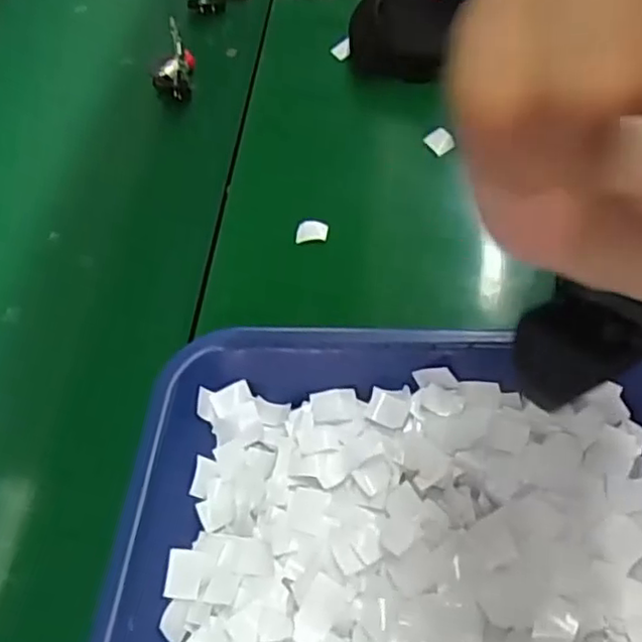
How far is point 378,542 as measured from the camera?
0.293 m

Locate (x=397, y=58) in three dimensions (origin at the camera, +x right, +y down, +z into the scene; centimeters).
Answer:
(5.7, -19.4, 48.1)

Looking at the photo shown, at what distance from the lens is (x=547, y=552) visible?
0.275 meters

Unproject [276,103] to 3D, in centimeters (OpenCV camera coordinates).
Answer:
(-3.3, -16.4, 49.4)

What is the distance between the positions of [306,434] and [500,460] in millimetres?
93

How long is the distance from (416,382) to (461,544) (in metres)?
0.081

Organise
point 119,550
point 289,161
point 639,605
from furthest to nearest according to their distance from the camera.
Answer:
point 289,161 > point 119,550 > point 639,605

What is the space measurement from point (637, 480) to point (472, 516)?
0.247 ft

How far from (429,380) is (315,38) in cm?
33.1

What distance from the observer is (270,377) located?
1.137 ft

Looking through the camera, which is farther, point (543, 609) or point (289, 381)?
point (289, 381)

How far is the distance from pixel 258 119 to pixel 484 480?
0.326 metres

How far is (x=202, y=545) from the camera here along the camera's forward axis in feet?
1.021

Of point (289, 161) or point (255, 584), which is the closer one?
point (255, 584)

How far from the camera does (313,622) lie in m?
0.281

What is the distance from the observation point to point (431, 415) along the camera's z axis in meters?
0.321

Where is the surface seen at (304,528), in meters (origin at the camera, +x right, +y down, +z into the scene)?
(-0.007, 0.093, 0.302)

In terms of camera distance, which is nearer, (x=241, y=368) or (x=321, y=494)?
(x=321, y=494)

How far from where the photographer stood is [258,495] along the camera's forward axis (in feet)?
1.045

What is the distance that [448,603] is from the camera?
276 millimetres

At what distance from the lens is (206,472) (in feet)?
1.090

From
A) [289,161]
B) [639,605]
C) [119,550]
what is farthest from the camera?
[289,161]

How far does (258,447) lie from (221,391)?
3.5 centimetres
